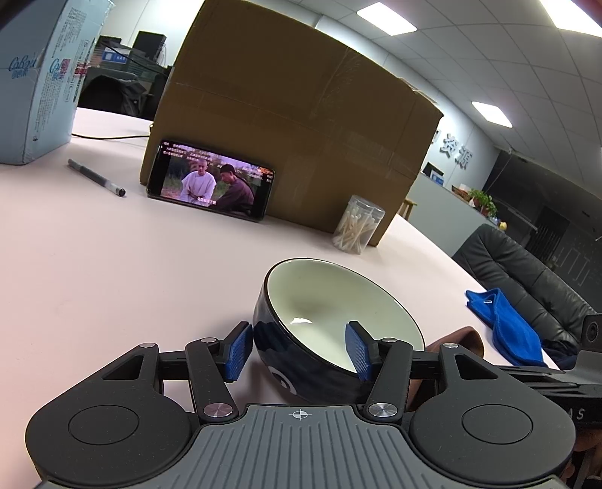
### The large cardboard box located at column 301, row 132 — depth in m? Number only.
0.363

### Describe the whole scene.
A black gripper with blue fingertips is at a dark blue bowl with a pale inside on a light pinkish table. Behind it, a phone playing a video leans against a large brown cardboard box, with a pen, a light blue box and a clear container of small sticks nearby. A black leather seat, a blue cloth and an office-like room with ceiling lights are also in view.

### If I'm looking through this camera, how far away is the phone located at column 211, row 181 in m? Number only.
0.343

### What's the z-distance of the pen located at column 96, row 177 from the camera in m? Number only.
0.286

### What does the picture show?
It shows a gripper at a dark bowl on a table, with a phone propped against a cardboard box behind it.

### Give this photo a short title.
Gripper reaching for a bowl

